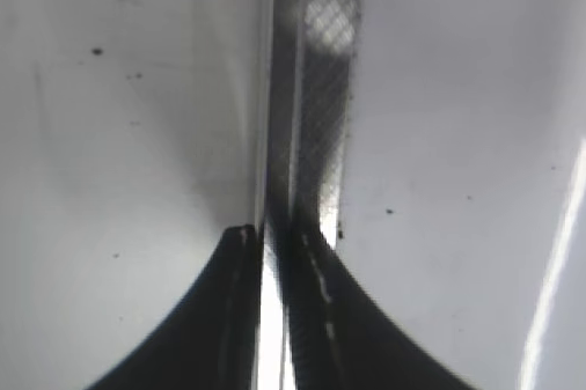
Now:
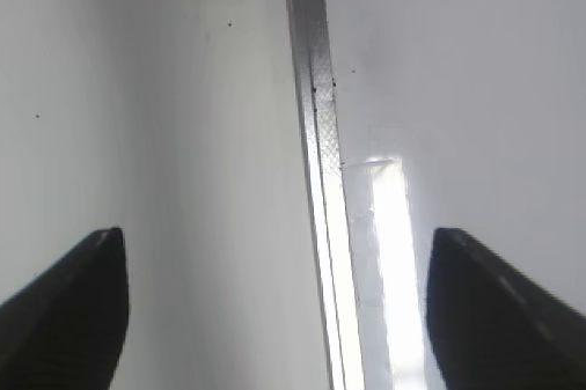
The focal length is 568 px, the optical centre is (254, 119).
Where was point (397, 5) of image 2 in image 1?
[542, 56]
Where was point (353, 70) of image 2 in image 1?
[400, 190]
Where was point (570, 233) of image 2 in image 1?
out of view
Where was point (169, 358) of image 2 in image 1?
out of view
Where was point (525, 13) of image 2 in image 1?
out of view
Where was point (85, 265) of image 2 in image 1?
on the gripper
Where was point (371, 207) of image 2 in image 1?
out of view
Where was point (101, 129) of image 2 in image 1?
out of view
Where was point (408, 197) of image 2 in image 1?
out of view
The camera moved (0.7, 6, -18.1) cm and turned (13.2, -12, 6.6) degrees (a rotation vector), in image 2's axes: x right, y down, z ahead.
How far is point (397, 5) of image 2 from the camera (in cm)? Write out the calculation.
Match in image 1: (542, 56)
Lens distortion: small
Corrected for the turn = (542, 56) rotated by (-13.2, 12, -6.6) degrees = (706, 143)
Shift in x = 706 - 397 = 309 px
Pixels from centre = 706 - 254 = 452 px
Depth = (focal length · move right - pixels from centre · move ahead) / shift = (568 · 0.7 - 452 · (-18.1)) / 309 = (397.6 - (-8181.2)) / 309 = 8578.8 / 309 = 27.8 cm
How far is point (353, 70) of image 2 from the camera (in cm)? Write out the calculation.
Match in image 1: (400, 190)
Lens distortion: small
Corrected for the turn = (400, 190) rotated by (-13.2, 12, -6.6) degrees = (566, 314)
Shift in y = 314 - 70 = 244 px
Pixels from centre = 314 - 119 = 195 px
Depth = (focal length · move down - pixels from centre · move ahead) / shift = (568 · 6 - 195 · (-18.1)) / 244 = (3408 - (-3529.5)) / 244 = 6937.5 / 244 = 28.4 cm
